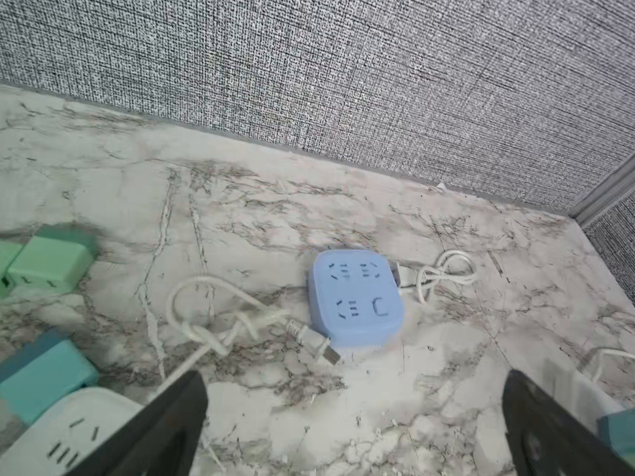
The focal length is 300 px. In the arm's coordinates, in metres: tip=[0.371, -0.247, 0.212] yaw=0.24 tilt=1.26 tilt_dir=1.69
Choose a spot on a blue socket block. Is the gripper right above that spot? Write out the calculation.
Blue socket block: at (355, 298)
Going straight down, the gripper lands at: (256, 467)
Offset right in the image: about 0.071 m
Offset up in the image: about 0.129 m
Image right, in the arm's axes = (cos(yaw), sin(yaw)) = (cos(0.24), sin(0.24)) = (0.971, 0.238)
Image up, in the arm's axes = (-sin(yaw), cos(yaw)) = (-0.238, 0.971)
Move = offset right * image right + offset up * image up = 0.071 * (0.971, 0.238) + 0.129 * (-0.238, 0.971) = (0.038, 0.142) m
Target = tip + move = (0.371, -0.247) + (0.038, 0.142) = (0.409, -0.105) m
Distance to move = sqrt(0.038^2 + 0.142^2) = 0.147 m
Lined up (within 0.02 m)? 0.147 >= 0.02, so no
